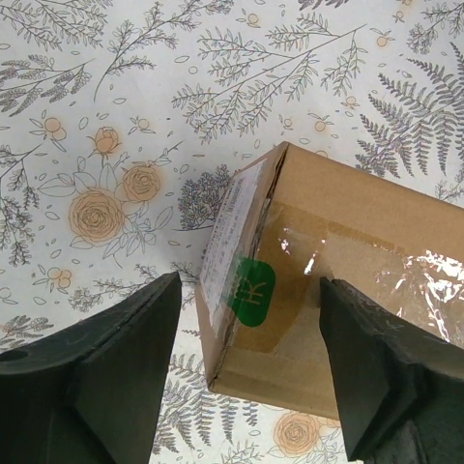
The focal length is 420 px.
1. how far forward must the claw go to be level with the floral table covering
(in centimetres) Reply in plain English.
Around 17.3 centimeters forward.
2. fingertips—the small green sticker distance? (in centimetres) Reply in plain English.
Roughly 0.4 centimeters.
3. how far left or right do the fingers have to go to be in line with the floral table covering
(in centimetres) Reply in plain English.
14.0 centimeters to the left to line up with the floral table covering.
